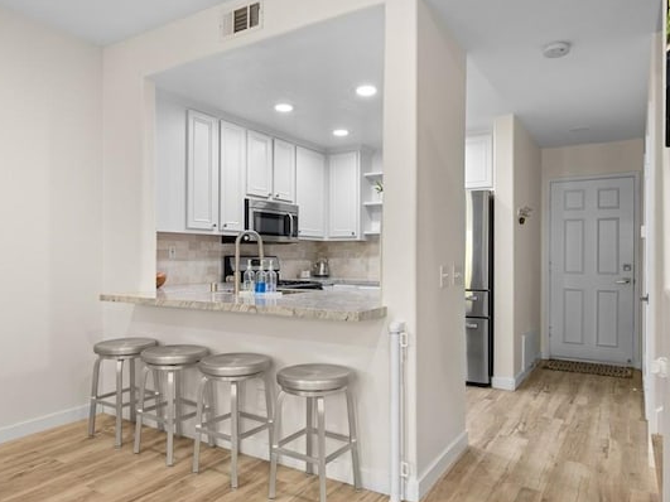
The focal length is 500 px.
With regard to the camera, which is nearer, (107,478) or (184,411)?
(107,478)

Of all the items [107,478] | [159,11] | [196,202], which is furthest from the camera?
[196,202]

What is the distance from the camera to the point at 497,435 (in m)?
3.23

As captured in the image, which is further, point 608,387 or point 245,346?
point 608,387

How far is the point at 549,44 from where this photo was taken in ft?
9.78

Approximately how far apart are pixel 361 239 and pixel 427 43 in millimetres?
3336

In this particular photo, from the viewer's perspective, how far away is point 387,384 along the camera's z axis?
237 centimetres

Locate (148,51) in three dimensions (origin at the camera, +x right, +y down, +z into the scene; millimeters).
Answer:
(-1219, -1304, 3276)

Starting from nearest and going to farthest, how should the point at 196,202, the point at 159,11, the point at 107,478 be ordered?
the point at 107,478, the point at 159,11, the point at 196,202

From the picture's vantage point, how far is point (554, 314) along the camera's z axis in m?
5.76

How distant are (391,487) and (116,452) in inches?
63.1

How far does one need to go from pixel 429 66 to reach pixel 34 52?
2442 millimetres

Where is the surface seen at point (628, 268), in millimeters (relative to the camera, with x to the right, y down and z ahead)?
(3114, 182, 5379)

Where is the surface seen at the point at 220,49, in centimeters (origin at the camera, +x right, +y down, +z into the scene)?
(-67, -118, 294)

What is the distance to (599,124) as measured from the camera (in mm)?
4713

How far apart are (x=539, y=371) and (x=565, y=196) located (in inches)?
78.1

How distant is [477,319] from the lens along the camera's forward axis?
4463 mm

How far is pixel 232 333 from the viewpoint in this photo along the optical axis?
2.89 metres

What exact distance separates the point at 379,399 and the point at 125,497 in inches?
50.1

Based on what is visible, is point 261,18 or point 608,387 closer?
point 261,18

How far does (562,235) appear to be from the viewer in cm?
571

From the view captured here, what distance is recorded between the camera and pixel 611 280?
548 cm

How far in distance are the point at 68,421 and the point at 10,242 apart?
4.06 ft
